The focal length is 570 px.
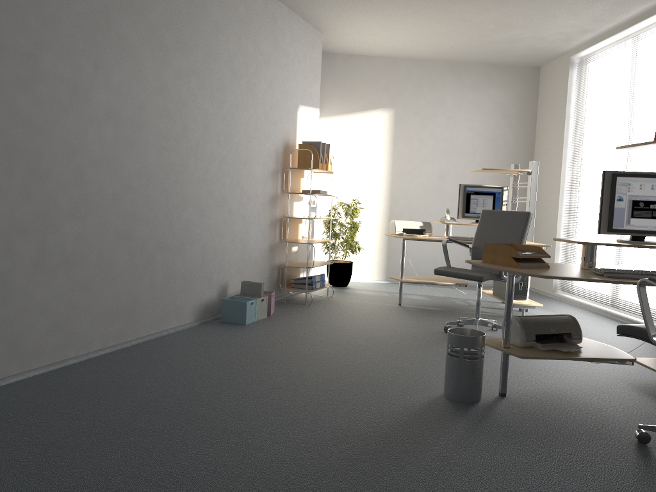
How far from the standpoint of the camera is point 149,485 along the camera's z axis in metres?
2.05

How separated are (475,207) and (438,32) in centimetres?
202

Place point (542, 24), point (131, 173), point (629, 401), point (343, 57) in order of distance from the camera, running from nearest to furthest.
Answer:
point (629, 401)
point (131, 173)
point (542, 24)
point (343, 57)

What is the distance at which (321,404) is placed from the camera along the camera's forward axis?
116 inches

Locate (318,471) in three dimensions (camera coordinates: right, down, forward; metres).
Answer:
(-0.04, 0.88, 2.21)

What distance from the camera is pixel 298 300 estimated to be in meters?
6.02

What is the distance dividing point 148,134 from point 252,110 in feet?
4.85

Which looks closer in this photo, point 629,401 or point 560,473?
point 560,473

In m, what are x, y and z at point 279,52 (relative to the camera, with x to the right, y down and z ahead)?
(-0.48, -1.93, 5.66)

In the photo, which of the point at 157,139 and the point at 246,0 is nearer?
the point at 157,139

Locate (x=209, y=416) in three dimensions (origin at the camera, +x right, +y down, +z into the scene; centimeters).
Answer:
(-57, 82, 272)

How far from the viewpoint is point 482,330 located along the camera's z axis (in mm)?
4941

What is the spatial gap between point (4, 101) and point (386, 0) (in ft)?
12.2

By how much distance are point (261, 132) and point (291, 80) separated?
2.81 feet

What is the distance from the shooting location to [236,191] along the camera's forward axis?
16.7 ft

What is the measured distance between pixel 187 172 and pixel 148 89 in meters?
0.71

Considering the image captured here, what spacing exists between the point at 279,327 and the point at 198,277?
30.8 inches

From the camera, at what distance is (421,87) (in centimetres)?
754

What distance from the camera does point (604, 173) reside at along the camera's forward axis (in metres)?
3.35

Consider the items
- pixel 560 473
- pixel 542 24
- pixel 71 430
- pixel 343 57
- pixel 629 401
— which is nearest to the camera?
pixel 560 473

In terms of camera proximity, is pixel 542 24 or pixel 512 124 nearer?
pixel 542 24

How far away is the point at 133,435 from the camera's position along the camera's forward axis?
247 cm

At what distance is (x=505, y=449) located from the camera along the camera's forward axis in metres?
2.50
